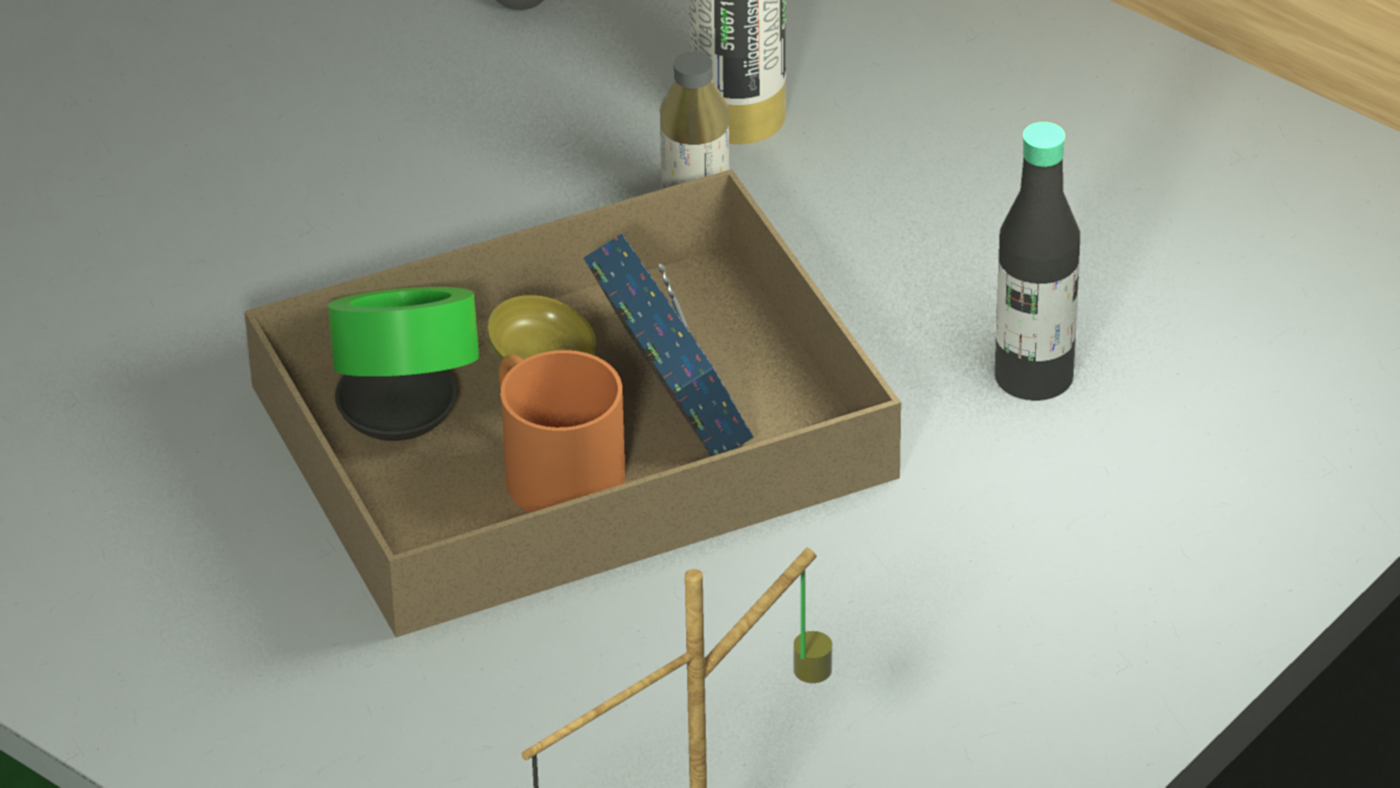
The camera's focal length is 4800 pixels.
Question: Kindly provide the distance between the mug near <560, 427> and the bottle near <693, 123>.
Answer: around 0.28 metres

Question: What depth would a depth sensor at the camera report for the spot at <627, 443>?
Answer: around 3.58 metres

Question: How far does the mug near <560, 427> lie from the point of view of this shot?
Answer: around 3.57 metres

Question: What's the depth of the bottle near <693, 123> in this frame?
Answer: around 3.70 metres

Question: How far is the spot at <497, 373> from where the picture was taken?
Answer: around 3.64 metres

Question: Range to the spot at <738, 97>?
Answer: around 3.82 metres

